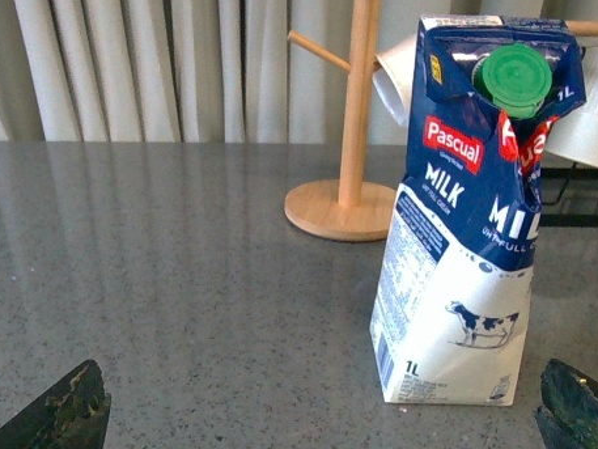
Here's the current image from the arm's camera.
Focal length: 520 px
How big a vertical shift, in the gripper's own frame, aims the gripper at the green cap in cm?
up: 2.5 centimetres

What lateral offset do the fingertips have to make up to be aligned with the green cap in cm?
right: 9.9 centimetres

